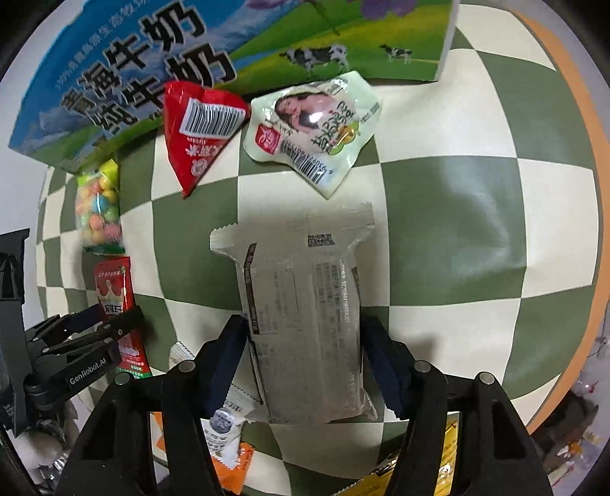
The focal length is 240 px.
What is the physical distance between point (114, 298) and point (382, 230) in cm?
25.4

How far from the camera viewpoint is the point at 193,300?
16.8 centimetres

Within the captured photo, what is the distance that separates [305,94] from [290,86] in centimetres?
2.6

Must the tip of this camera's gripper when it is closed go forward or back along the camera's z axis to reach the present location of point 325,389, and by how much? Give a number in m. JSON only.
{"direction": "back", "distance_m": 0.029}

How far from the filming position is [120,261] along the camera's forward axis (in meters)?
0.18

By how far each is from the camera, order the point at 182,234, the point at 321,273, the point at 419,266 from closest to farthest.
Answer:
the point at 321,273, the point at 419,266, the point at 182,234

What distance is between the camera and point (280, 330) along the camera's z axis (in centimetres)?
10.1

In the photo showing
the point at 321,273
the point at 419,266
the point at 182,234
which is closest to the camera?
the point at 321,273

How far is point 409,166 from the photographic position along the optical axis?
0.12 metres

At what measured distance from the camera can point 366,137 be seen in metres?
0.13

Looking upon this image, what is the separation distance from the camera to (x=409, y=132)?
0.390 ft

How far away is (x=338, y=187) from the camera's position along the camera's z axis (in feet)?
0.44

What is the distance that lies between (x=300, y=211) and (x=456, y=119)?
0.12 meters

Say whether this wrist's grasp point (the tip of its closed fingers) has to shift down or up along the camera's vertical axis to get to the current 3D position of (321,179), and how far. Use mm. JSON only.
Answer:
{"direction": "up", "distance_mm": 83}

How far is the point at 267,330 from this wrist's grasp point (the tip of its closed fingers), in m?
0.03

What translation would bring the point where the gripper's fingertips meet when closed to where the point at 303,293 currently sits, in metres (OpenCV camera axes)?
(-0.001, -0.022, -0.030)

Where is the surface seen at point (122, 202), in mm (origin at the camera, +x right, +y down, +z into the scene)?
(-189, -60, 188)

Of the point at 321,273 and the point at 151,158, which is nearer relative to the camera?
the point at 321,273

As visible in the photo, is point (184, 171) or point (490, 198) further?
point (184, 171)

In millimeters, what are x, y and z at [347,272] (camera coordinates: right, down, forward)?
(19, 6, 99)

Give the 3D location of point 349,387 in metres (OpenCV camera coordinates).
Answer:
(0.023, 0.062, 0.100)

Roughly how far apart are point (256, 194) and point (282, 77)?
84 mm

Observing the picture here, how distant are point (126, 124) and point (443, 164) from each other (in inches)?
9.64

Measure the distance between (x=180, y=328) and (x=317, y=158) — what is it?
0.17 meters

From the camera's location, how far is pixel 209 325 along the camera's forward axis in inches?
6.56

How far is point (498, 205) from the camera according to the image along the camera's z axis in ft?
0.35
